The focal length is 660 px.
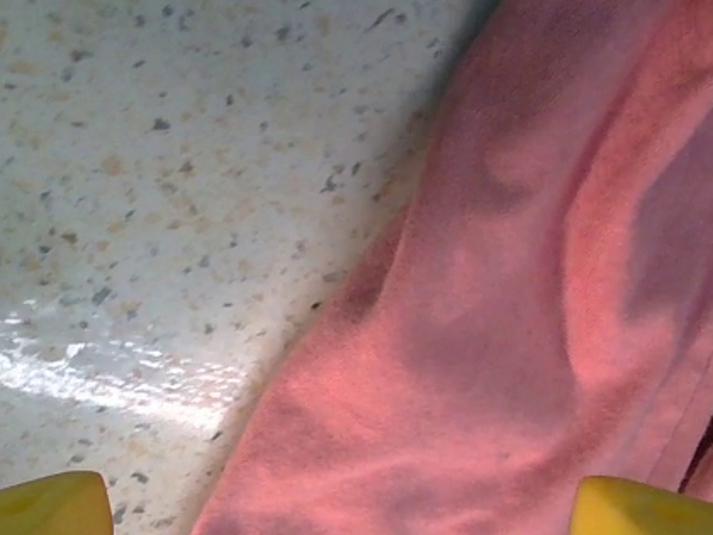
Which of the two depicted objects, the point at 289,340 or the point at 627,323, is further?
the point at 627,323

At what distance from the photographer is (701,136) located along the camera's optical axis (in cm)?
16.9

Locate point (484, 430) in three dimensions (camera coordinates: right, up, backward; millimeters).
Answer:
(32, -41, -168)

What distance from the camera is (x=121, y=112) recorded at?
0.12m

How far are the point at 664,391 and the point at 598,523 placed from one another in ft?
0.38

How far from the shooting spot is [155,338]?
0.443ft

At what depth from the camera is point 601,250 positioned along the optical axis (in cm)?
16.2

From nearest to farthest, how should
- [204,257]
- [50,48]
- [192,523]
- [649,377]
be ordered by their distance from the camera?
[50,48], [204,257], [192,523], [649,377]

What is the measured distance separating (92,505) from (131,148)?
6.3cm

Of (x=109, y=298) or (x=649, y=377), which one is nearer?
(x=109, y=298)

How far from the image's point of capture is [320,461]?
0.15m

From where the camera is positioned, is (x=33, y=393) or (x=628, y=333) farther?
(x=628, y=333)

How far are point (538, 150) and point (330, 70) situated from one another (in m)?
0.05

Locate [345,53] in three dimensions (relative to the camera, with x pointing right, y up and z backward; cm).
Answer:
(-0.2, 4.2, -13.1)

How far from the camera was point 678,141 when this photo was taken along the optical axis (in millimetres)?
151

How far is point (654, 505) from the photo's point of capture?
0.08 metres

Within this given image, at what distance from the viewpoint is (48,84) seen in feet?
0.36

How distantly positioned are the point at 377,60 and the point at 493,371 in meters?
0.08

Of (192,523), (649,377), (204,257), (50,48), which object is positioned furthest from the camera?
(649,377)

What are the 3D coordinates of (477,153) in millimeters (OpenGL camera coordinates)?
(25, 24, -139)

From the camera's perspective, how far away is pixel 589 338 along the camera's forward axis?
17.3 cm

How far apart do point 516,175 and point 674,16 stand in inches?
1.97

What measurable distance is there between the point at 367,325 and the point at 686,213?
94 mm
